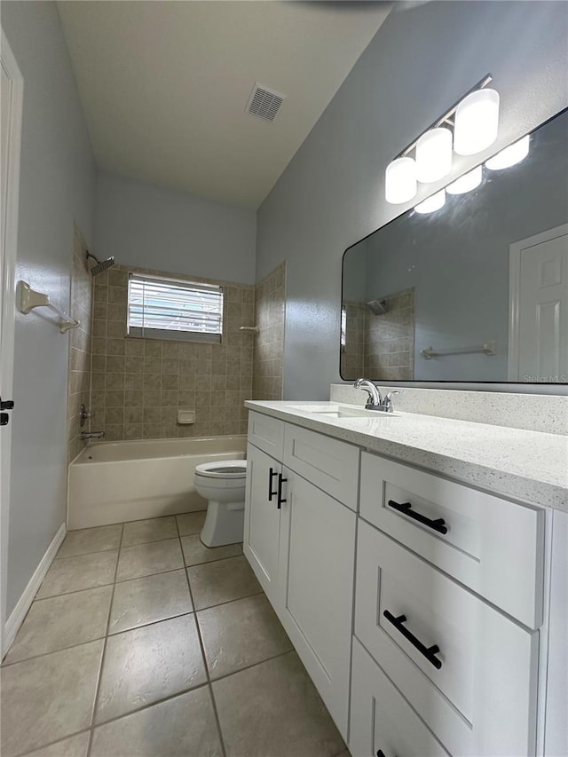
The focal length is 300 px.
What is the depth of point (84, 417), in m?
2.34
